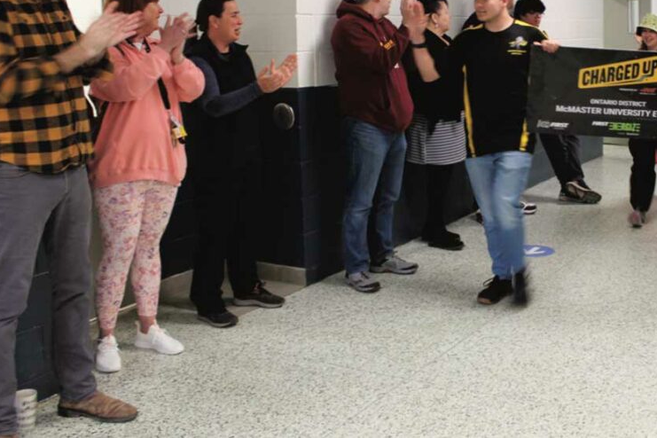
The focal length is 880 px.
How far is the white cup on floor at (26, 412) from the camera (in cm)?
308.0
